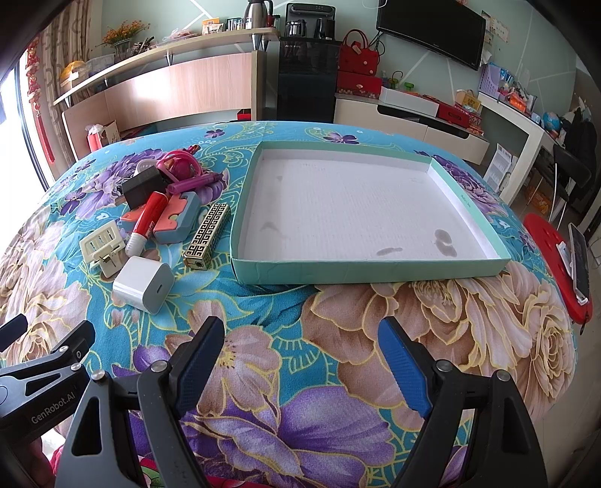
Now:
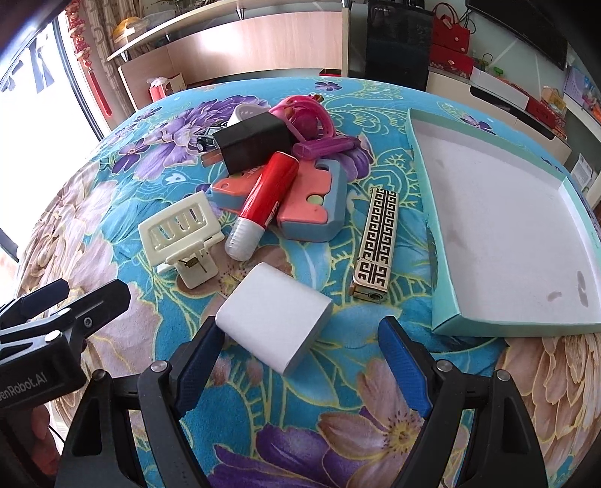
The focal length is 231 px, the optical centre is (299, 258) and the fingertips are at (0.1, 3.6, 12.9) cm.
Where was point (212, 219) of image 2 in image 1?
[118, 235]
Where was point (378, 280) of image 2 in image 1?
[197, 253]
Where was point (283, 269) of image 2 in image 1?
[155, 259]
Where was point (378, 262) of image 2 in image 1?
[200, 244]
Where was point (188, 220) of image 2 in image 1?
[106, 236]
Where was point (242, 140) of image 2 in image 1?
[135, 186]
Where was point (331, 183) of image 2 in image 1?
[185, 206]
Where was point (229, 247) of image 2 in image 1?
[127, 250]
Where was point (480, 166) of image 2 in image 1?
[323, 172]
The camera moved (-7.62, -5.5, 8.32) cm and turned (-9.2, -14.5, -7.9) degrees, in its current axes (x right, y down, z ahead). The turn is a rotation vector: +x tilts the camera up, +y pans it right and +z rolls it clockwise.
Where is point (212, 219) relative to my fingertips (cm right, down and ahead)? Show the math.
In image 1: (118, 235)
Lens distortion: too large to triangulate
Depth: about 13.2 cm
Right of the camera: about -5.3 cm
Down from the camera: about -2.3 cm
Offset = (right, down, depth) - fingertips = (-5.3, -2.3, 13.2) - (0.1, 3.6, 12.9) = (-5.4, -5.9, 0.3) cm
Would the fingertips close on that exact spot? no
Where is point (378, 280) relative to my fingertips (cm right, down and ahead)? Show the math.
In image 1: (197, 253)
Lens distortion: too large to triangulate
Depth: about 11.4 cm
Right of the camera: about 4.1 cm
Down from the camera: about 1.2 cm
Offset = (right, down, depth) - fingertips = (4.1, 1.2, 11.4) - (0.1, 3.6, 12.9) = (4.0, -2.4, -1.5) cm
Would the fingertips close on that exact spot? no
